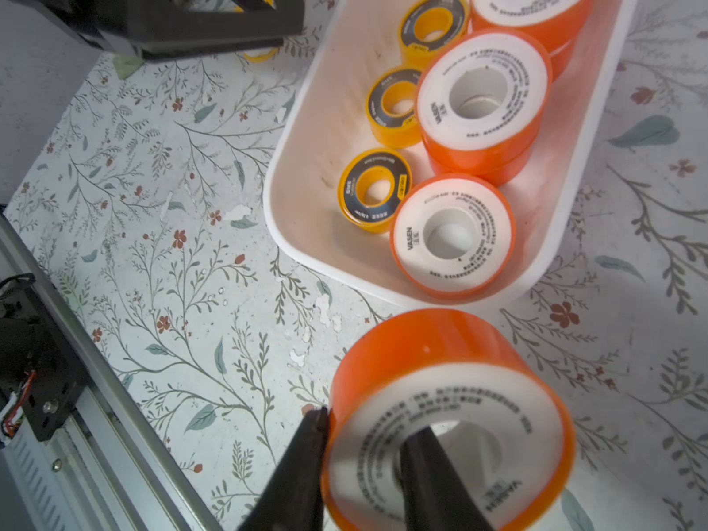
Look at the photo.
What's farther from the viewpoint: point (455, 56) or point (250, 167)?
Answer:
Given point (455, 56) and point (250, 167), the farther one from the lens is point (250, 167).
Check: point (183, 135) nearer than 10 cm to camera?
Answer:
no
In the actual world, point (183, 135) is how far from point (250, 167)?
Answer:
The distance from point (183, 135) to point (250, 167) is 11.7 cm.
Point (662, 244) — depth?
Answer:
The camera sees point (662, 244) at a depth of 16.0 cm.
Please verify whether the lens is less than 13 cm from point (367, 209).
Answer:
no
In terms of distance to the camera, which is greater: point (364, 128) or point (64, 377)?
Answer:
Of point (364, 128) and point (64, 377), the one sitting further away is point (64, 377).
Please estimate how far point (364, 128) lies from point (64, 377).
Answer:
A straight line from point (364, 128) to point (64, 377) would be 36.8 cm long.
